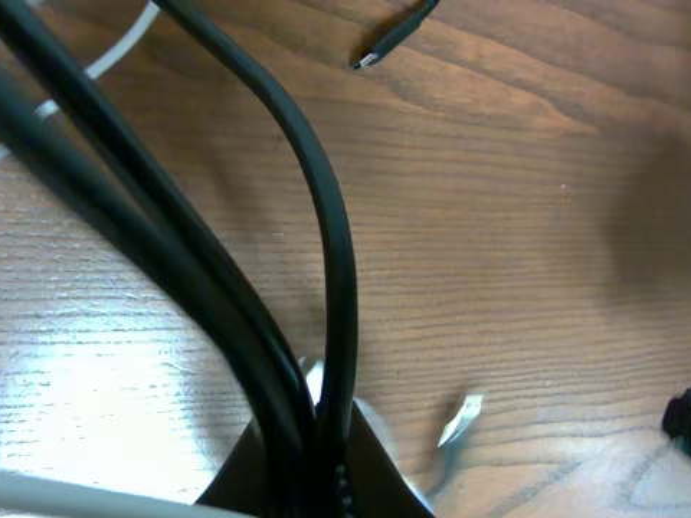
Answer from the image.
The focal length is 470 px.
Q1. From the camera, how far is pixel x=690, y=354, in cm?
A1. approximately 30.6 cm

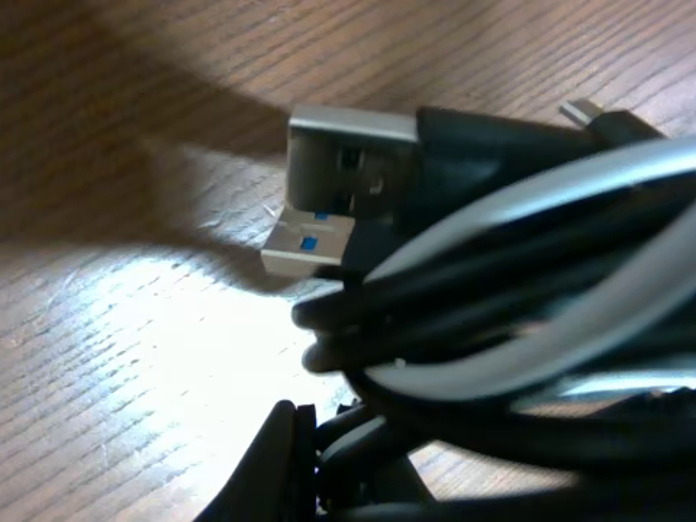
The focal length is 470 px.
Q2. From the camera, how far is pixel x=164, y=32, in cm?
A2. approximately 10.6 cm

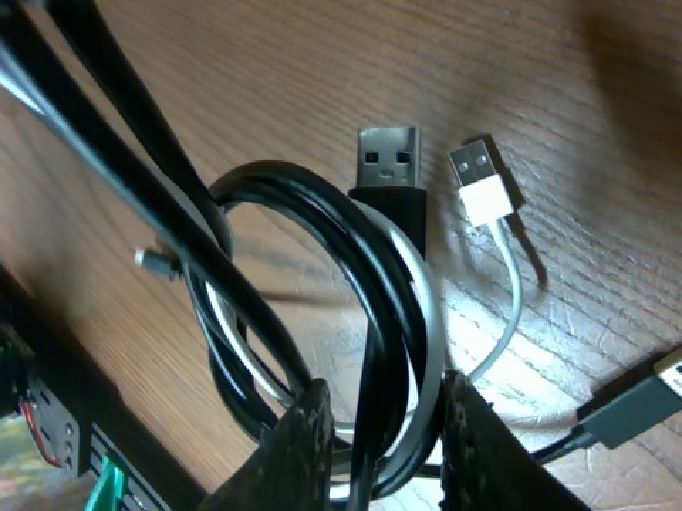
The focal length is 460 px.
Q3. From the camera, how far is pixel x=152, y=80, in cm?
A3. approximately 23.6 cm

